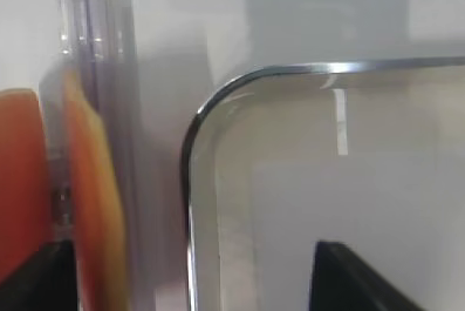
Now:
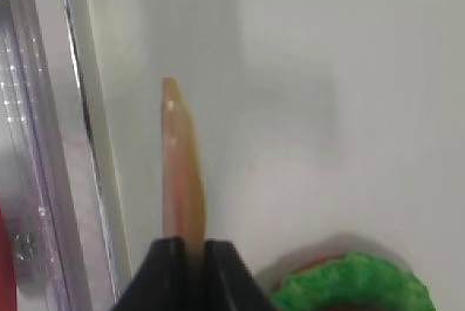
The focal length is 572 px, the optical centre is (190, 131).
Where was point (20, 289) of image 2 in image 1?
out of view
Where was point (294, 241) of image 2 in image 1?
out of view
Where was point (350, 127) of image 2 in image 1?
out of view
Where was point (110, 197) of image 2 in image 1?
out of view
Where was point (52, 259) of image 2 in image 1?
out of view
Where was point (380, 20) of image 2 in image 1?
out of view
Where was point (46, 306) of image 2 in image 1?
out of view
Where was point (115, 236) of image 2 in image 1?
out of view
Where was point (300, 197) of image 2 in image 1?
out of view
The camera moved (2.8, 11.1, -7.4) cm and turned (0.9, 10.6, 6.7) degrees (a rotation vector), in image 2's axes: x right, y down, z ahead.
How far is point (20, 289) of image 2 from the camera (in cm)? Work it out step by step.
Same point in image 1: out of view, so can't triangulate
Depth ≈ 29.3 cm
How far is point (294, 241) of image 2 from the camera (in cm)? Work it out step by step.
Same point in image 1: out of view, so can't triangulate
Depth ≈ 31.7 cm
